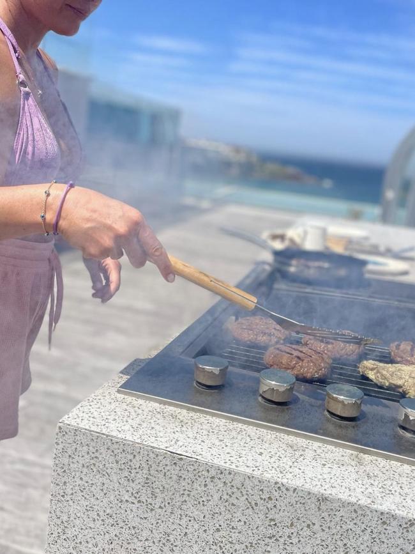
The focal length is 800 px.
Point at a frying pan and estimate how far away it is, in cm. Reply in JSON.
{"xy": [311, 264], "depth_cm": 172.9}
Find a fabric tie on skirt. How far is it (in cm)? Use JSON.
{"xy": [59, 293], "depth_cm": 121.6}
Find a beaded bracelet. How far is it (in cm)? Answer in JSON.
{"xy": [44, 209], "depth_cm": 95.7}
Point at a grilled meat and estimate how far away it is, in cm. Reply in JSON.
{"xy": [299, 361], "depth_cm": 113.1}
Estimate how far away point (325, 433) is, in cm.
98.9
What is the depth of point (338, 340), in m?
1.218
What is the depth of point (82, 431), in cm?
97.0
